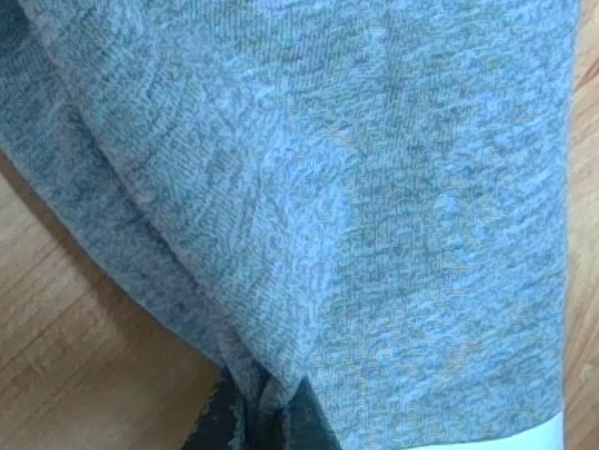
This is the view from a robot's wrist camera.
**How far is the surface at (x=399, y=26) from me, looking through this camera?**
13.3 cm

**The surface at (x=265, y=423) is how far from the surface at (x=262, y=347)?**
1.1 cm

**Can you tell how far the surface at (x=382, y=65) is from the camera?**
13.3 cm

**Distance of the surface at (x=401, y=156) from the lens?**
14.0 cm

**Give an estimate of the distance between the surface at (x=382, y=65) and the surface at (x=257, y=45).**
1.9 cm

